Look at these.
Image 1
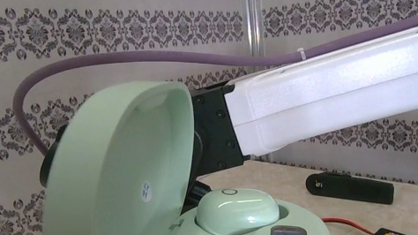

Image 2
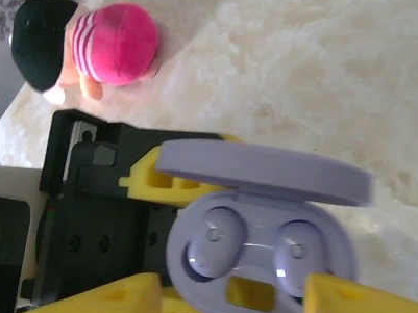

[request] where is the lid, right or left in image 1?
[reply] left
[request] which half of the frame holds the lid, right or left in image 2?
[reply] right
